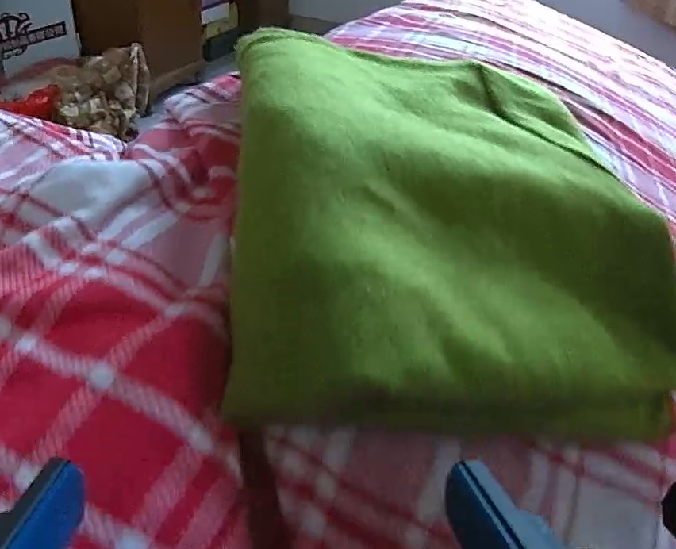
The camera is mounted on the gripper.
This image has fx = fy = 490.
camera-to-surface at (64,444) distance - 12.0 centimeters
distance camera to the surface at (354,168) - 18.4 centimeters
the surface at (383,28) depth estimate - 54.0 centimeters
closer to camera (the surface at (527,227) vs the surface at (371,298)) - The surface at (371,298)
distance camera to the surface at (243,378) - 14.8 centimeters
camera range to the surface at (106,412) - 13.1 centimeters
